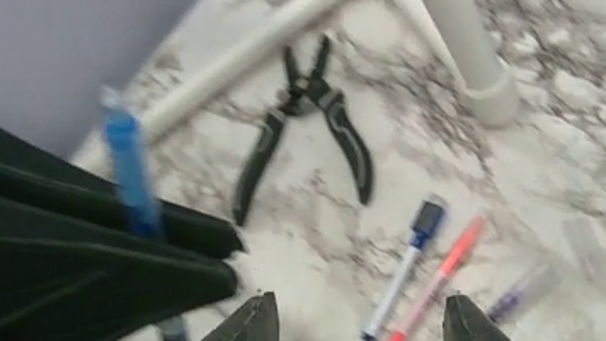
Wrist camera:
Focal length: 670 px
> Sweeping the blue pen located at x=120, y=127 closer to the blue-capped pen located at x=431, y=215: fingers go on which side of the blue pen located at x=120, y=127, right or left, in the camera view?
left
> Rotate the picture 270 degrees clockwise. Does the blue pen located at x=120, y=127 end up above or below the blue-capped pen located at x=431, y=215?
below
